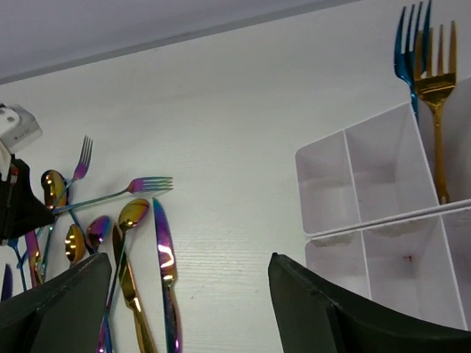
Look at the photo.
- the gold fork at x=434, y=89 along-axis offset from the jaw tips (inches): 6
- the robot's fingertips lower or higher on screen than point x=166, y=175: lower
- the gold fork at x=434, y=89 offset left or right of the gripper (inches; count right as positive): +7
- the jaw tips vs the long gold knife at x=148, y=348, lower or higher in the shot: higher
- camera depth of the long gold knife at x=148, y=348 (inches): 16
